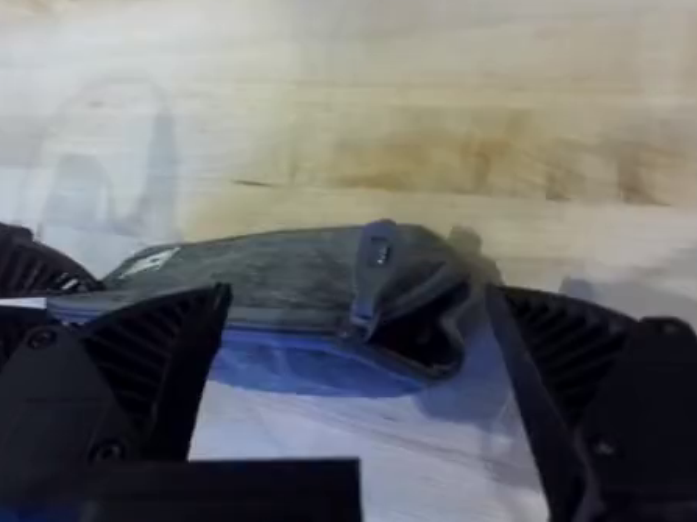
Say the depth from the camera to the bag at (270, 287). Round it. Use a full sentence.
Along the camera's viewing axis, the bag at (270, 287) is 26 centimeters out.
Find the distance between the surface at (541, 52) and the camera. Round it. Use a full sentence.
Along the camera's viewing axis, the surface at (541, 52) is 28 centimeters out.
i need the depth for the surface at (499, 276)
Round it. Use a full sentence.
The camera sees the surface at (499, 276) at a depth of 28 centimeters.
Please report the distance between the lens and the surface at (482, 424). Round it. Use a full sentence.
The surface at (482, 424) is at a depth of 28 centimeters.
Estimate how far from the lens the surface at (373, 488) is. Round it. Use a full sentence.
The range from the camera to the surface at (373, 488) is 31 centimeters.
